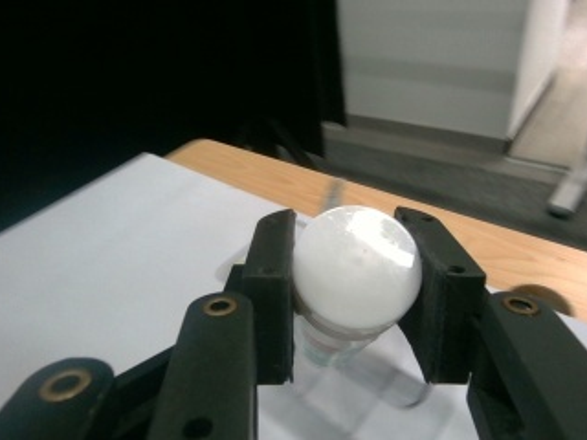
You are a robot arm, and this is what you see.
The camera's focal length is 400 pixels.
- How much distance separates the camera from point (320, 120) in cm? Return JSON.
- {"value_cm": 138.3}
- Checking: how far is point (259, 202) from my camera right now in cm? Return JSON.
- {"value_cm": 46.4}
- camera to point (195, 252) distance pls
(Unit: cm) Return JSON.
- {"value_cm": 41.4}
